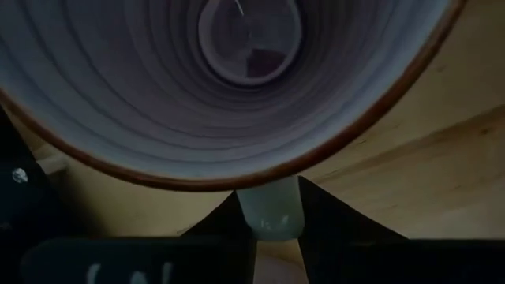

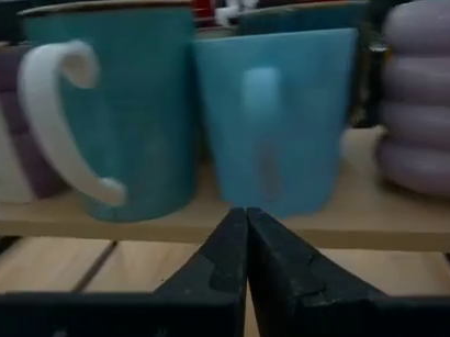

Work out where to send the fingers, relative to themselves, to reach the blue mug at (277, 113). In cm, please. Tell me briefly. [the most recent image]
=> About 1.7 centimetres right, 2.1 centimetres up and 7.2 centimetres forward.
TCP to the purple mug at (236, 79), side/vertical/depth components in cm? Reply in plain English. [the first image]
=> 2.0 centimetres left, 4.2 centimetres up and 3.6 centimetres forward, relative to the hand.
